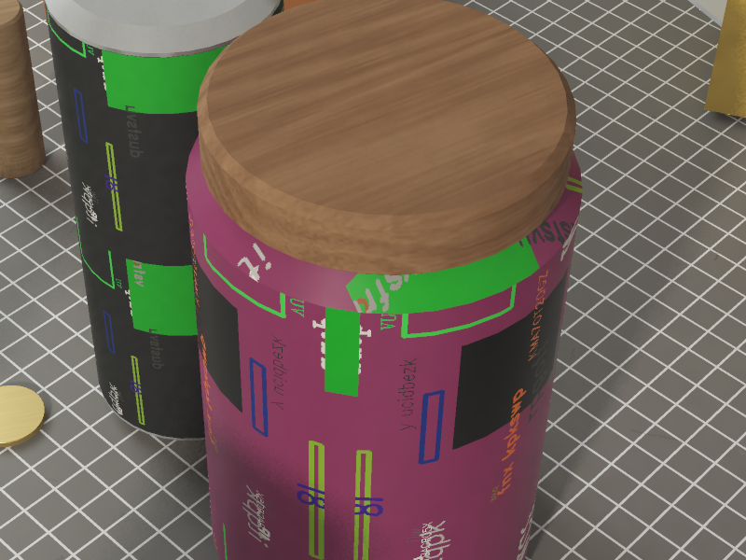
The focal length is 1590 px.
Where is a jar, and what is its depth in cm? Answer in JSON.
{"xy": [379, 280], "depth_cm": 29.6}
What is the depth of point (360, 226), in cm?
28.6
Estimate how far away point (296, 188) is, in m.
0.291
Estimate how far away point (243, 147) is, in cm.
29.9
